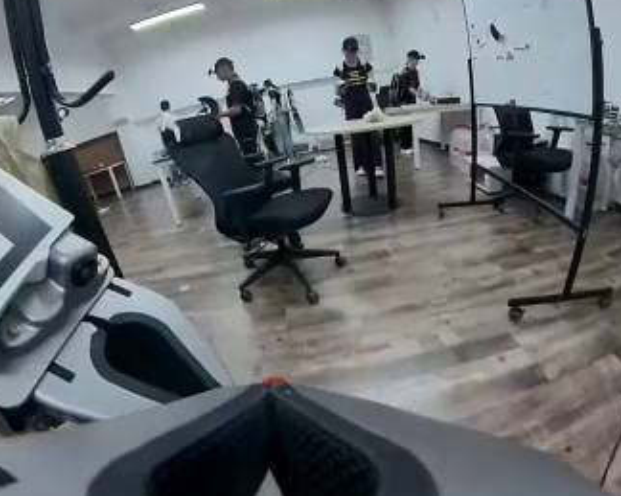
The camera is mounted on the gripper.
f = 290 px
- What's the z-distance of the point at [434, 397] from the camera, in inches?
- Approx. 36 in.
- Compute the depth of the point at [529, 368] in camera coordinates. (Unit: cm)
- Approx. 93 cm.
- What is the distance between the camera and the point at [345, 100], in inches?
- Approx. 106 in.
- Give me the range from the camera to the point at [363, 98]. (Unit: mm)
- Approx. 2674 mm.
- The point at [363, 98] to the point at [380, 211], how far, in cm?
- Approx. 118 cm.
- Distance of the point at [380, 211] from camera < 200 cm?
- No.
